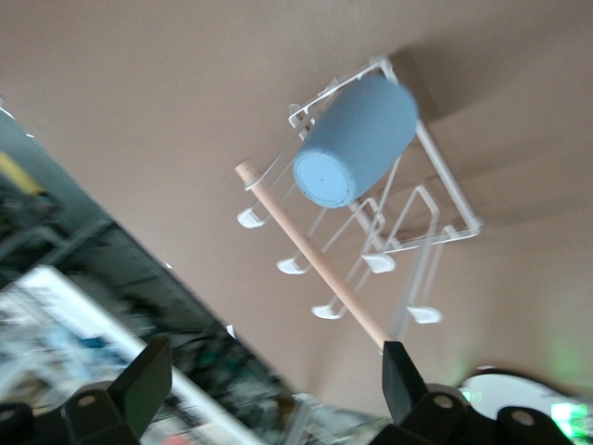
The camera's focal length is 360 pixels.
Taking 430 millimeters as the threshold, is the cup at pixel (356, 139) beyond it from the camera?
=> No
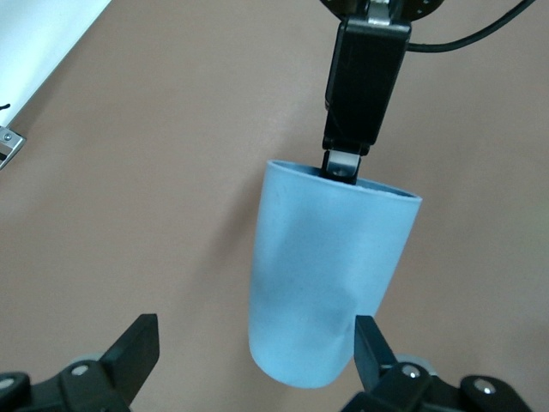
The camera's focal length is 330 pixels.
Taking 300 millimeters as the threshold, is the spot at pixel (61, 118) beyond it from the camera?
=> Yes
